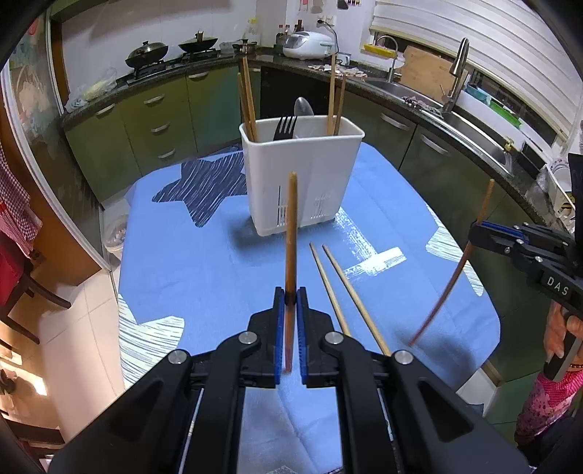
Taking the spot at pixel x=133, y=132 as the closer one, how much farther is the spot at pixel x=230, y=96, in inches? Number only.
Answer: 11.5
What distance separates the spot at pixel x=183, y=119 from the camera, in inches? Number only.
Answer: 50.0
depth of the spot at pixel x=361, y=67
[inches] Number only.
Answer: 41.8
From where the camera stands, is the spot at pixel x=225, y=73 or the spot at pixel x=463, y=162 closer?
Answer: spot at pixel x=463, y=162
